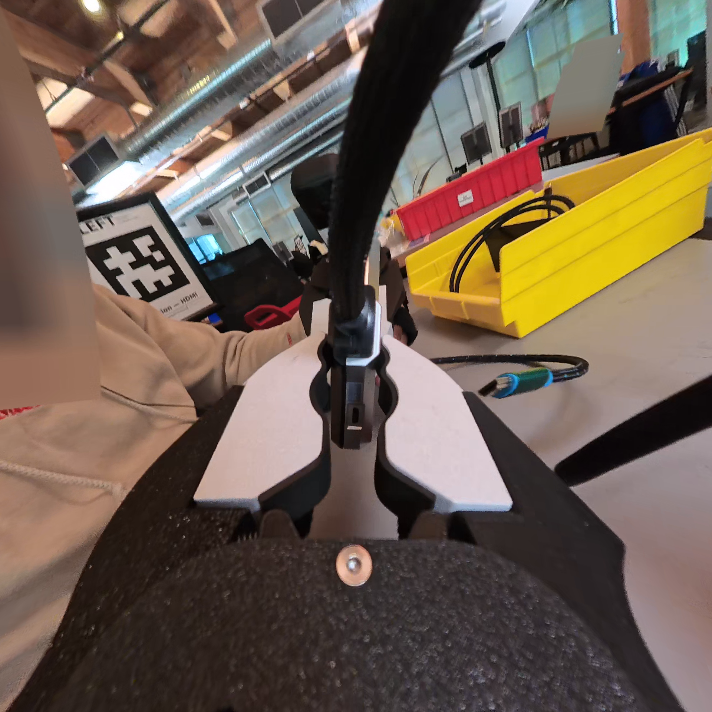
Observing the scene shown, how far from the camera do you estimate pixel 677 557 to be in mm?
127

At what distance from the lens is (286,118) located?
4726 millimetres

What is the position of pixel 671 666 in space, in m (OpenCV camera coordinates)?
(0.110, 0.109, 0.104)

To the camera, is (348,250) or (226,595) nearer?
(226,595)

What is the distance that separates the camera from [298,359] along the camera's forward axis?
0.11 metres

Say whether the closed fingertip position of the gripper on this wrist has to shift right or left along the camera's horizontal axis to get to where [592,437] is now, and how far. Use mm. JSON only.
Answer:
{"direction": "right", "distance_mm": 151}

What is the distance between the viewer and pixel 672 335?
0.761 ft

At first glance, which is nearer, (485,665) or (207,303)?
(485,665)

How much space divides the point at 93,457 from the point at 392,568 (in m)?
0.34

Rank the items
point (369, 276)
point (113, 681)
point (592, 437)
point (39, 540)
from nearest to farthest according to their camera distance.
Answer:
point (113, 681), point (369, 276), point (592, 437), point (39, 540)

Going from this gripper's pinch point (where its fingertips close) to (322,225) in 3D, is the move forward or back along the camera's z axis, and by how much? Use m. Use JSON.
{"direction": "forward", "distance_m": 0.113}

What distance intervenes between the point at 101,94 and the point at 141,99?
0.51 m

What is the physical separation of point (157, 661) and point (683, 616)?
176mm

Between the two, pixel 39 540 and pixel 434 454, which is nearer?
pixel 434 454

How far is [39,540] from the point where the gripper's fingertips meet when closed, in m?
0.27

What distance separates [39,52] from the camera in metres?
2.44

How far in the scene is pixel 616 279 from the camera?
1.086 ft

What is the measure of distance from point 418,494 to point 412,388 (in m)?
0.04

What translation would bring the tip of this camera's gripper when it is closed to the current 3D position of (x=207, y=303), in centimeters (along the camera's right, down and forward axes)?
(-39.8, -13.4, 65.9)

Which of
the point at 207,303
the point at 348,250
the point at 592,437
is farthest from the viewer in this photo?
the point at 207,303

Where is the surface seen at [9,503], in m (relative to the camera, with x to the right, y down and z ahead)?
(-0.254, 0.108, 0.219)

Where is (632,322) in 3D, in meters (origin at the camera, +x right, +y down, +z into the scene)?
(0.246, -0.030, 0.266)

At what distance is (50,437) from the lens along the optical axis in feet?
0.85

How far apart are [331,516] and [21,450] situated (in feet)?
0.84

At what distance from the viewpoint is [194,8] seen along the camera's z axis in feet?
8.57

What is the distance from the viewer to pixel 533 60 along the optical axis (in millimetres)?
4845

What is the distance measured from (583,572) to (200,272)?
0.90 m
